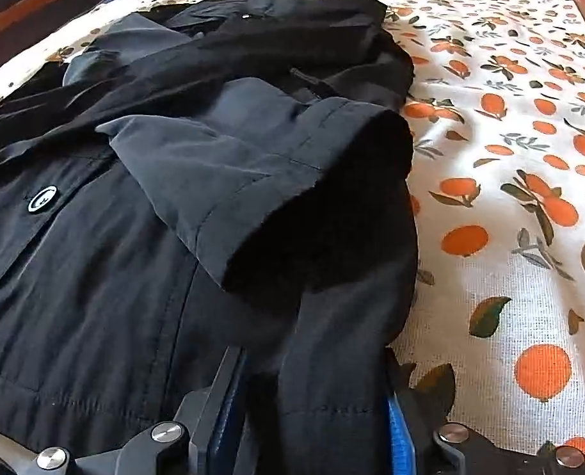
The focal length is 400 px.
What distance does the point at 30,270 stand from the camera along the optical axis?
155mm

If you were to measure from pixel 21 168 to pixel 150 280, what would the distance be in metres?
0.163

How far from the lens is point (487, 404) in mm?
116

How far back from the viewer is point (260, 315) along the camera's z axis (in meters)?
0.132

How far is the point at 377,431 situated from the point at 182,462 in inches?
2.03

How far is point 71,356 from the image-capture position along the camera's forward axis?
0.125 metres

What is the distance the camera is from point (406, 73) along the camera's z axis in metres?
0.304

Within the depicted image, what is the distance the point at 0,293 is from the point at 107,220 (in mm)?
63

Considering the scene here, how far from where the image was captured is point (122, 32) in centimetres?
37.9

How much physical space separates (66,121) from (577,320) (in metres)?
0.332

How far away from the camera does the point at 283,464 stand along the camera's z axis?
0.097 m

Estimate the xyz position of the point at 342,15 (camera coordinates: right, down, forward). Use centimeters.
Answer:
(5.1, -24.3, 38.5)

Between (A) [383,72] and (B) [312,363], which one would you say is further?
(A) [383,72]

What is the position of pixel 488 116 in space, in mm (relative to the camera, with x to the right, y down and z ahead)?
(146, -93, 265)

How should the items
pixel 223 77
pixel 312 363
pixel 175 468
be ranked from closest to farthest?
pixel 175 468
pixel 312 363
pixel 223 77

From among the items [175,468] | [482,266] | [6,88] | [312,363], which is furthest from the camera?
[6,88]

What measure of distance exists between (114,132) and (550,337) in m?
0.251

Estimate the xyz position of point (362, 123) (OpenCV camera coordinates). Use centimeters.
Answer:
(2.6, -4.4, 14.8)

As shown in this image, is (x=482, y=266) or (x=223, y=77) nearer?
(x=482, y=266)

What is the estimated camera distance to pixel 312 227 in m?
0.146

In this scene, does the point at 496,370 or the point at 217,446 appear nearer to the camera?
the point at 217,446

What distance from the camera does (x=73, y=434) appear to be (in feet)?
0.355

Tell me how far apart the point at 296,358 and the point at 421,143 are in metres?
0.173
